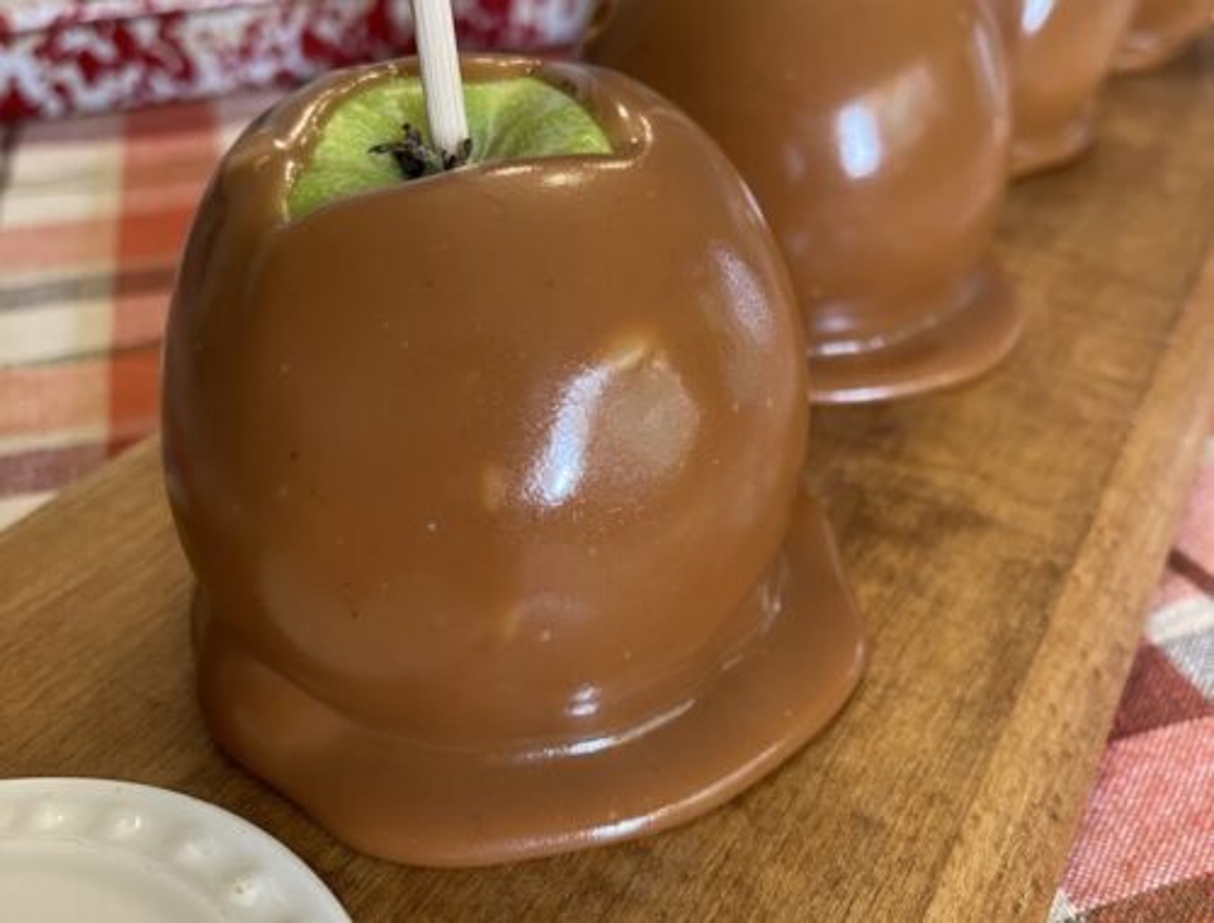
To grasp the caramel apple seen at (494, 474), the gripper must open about 7.5 cm.
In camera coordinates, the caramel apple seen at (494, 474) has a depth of 26.9 cm.
